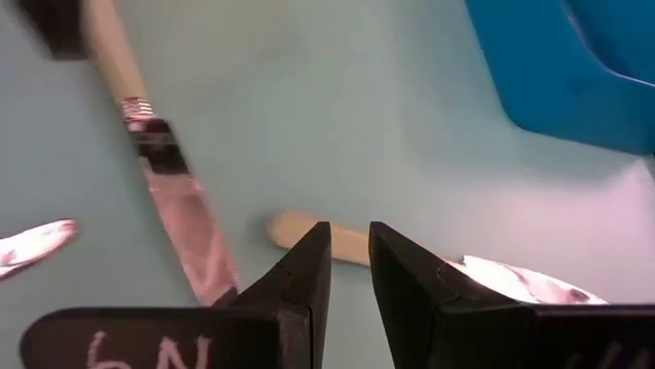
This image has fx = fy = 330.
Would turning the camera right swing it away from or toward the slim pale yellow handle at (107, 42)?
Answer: Away from
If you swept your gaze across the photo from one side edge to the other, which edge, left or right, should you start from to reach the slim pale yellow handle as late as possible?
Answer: Right
